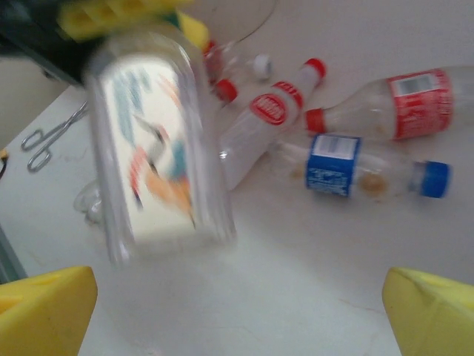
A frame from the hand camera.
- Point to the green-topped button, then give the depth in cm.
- Green-topped button not found.
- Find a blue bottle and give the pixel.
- (x=348, y=174)
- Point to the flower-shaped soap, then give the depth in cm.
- Flower-shaped soap not found.
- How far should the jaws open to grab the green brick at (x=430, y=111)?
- No green brick in view.
